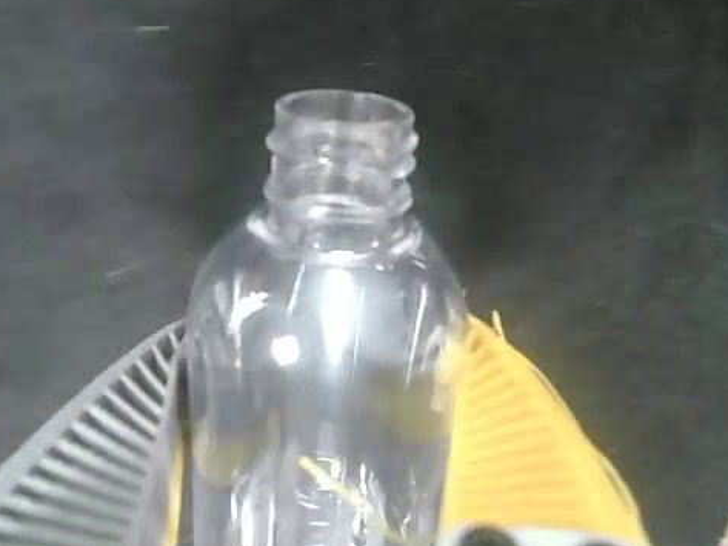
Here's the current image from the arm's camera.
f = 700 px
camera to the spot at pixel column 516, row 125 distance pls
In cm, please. 12.5 cm
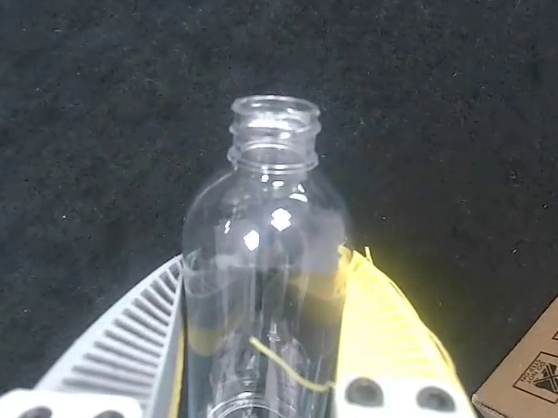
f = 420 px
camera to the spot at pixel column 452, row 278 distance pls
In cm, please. 20.8 cm
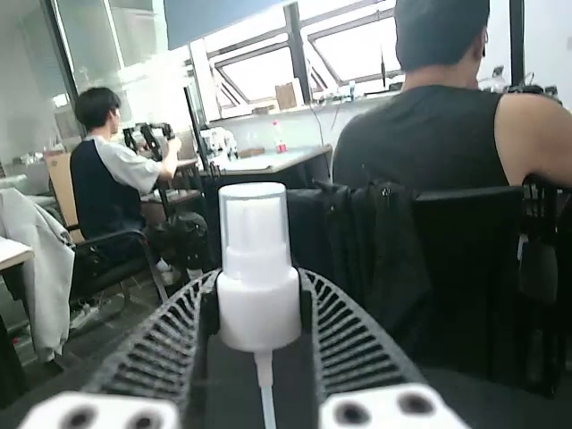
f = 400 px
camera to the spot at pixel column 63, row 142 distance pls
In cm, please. 270.0 cm
